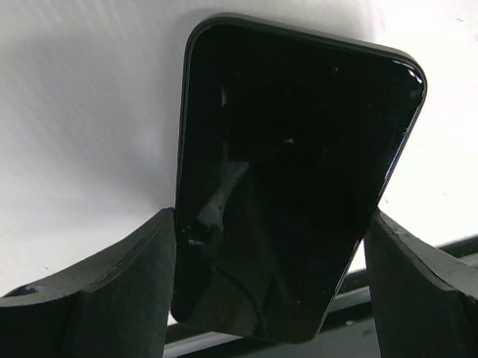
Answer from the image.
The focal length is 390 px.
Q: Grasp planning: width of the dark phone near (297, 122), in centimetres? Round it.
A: 7 centimetres.
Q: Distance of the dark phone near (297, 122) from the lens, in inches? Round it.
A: 4 inches.
